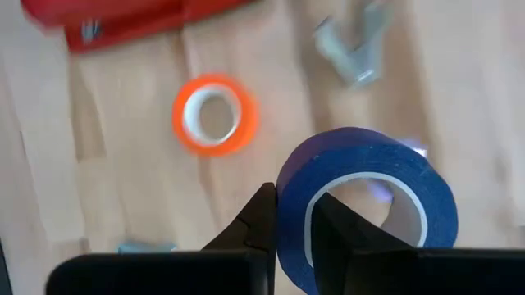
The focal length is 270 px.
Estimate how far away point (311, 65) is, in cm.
21.0
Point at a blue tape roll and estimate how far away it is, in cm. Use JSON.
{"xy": [347, 154], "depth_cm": 8.7}
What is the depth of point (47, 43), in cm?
24.1
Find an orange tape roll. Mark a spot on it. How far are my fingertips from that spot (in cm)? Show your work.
Where the fingertips would meet: at (293, 193), depth ≈ 10.9 cm
Orange tape roll: at (212, 85), depth ≈ 20.0 cm
Forward = object depth − fingertip depth = 20.0 − 10.9 = 9.1 cm
Right of the fingertips ≈ -5.2 cm
Down from the fingertips ≈ -6.5 cm
Distance = √(forward² + right² + down²) = √(9.1² + (-5.2)² + (-6.5)²) = 12.3 cm
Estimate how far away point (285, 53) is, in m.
0.212
